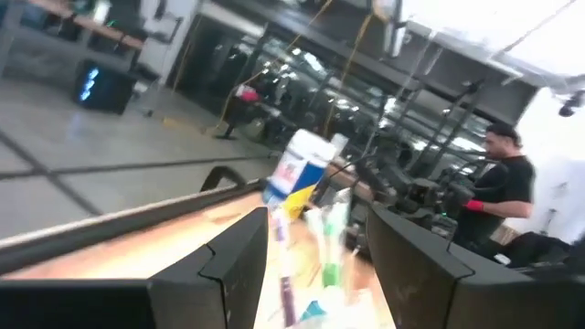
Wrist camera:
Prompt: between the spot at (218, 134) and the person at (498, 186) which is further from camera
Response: the spot at (218, 134)

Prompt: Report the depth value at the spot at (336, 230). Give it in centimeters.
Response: 35.7 centimeters

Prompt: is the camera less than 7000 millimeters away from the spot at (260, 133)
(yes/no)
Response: yes

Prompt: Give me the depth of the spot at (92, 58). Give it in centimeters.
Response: 307.2 centimeters

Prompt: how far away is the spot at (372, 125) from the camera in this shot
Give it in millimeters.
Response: 4664 millimeters

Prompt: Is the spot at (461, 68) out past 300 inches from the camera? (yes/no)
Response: no

